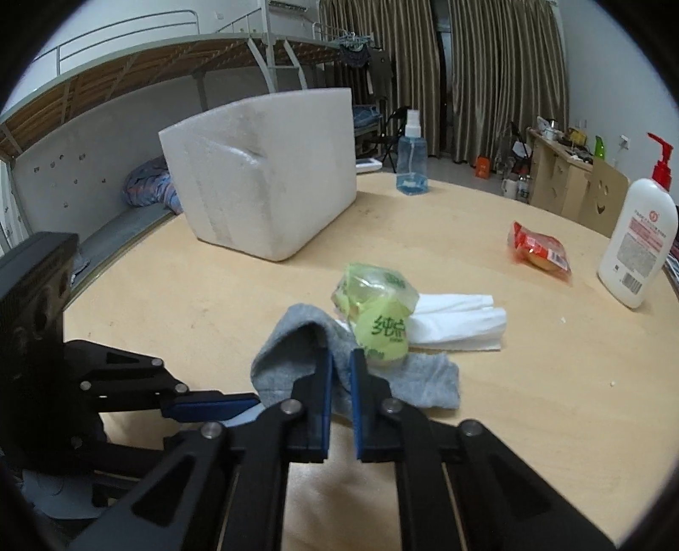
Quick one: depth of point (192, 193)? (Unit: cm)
It's 24.7cm away.
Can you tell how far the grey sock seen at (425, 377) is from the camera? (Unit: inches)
Approximately 5.3in.
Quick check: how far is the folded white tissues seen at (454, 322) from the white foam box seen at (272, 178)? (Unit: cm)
About 17.9cm.
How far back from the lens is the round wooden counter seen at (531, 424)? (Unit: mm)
The camera is 113mm from the round wooden counter seen at (531, 424).
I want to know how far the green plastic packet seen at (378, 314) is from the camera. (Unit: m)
Maybe 0.125m.
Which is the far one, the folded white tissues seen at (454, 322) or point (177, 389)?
The folded white tissues seen at (454, 322) lies farther out.
